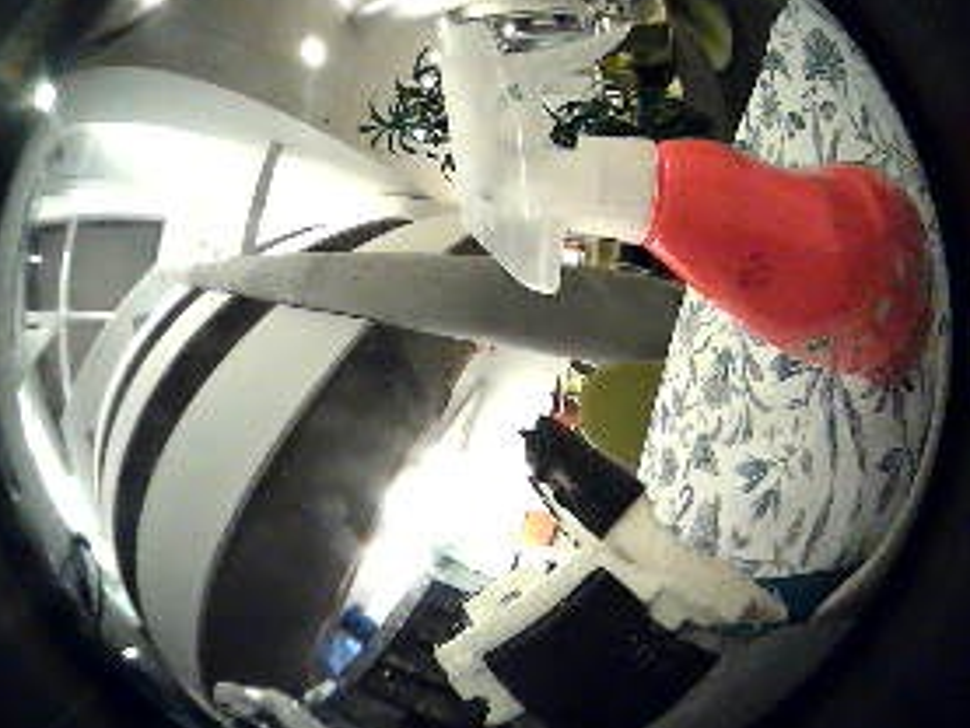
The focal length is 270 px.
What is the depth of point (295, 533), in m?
1.48
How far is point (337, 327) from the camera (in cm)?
204.9
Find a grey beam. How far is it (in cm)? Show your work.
Location: (400, 285)
Edge pixels: (428, 332), (435, 255)
Span in pixels = sqrt((435 - 428)^2 + (332 - 255)^2) = 77 px
Actual span ≈ 53.5 cm
Distance = focal length * actual span / span in pixels = 270 * 53.5 / 77 = 187.6 cm
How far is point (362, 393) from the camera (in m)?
2.05
